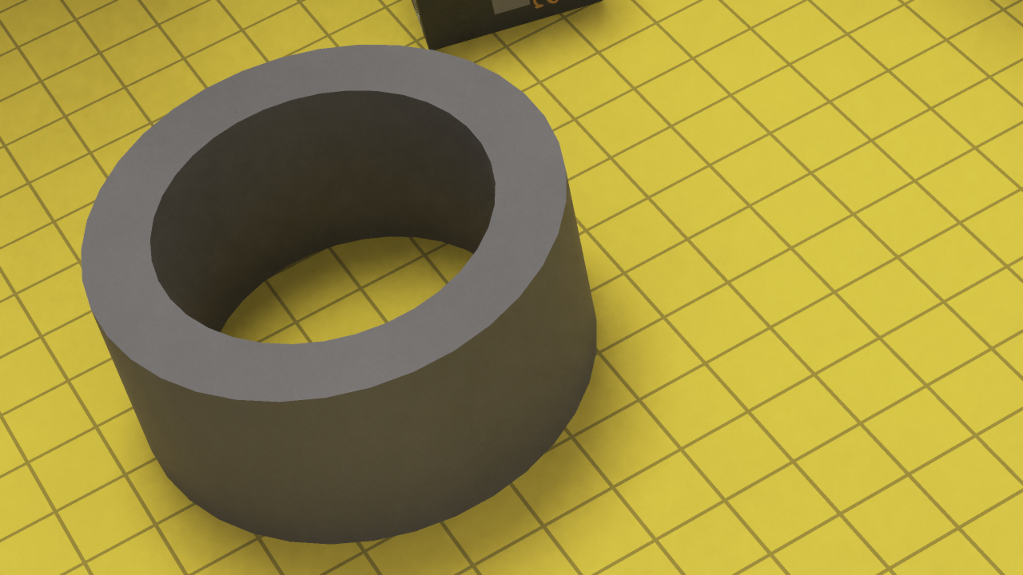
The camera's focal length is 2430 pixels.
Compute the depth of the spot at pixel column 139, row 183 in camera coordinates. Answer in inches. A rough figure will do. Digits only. 21
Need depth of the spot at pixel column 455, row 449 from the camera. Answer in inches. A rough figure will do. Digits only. 20
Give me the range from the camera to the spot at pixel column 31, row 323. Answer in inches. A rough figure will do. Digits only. 23
